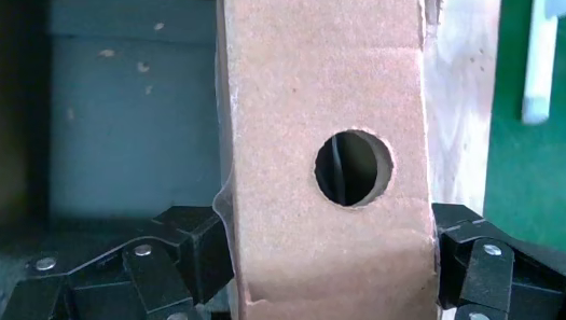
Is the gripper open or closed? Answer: The gripper is open, with its jaws spread apart on either side of the cardboard.
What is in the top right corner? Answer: It is a white, pen-like object on a green surface.
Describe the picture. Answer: A brown cardboard box with a round hole sits between two black gripper jaws, with a dark blue-grey area on the left and a pale strip and green surface on the right.
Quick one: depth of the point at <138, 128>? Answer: I'd estimate 440 mm.
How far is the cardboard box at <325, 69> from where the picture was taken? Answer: Depth: 121 mm.
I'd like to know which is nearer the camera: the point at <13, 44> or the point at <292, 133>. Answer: That's the point at <292, 133>.
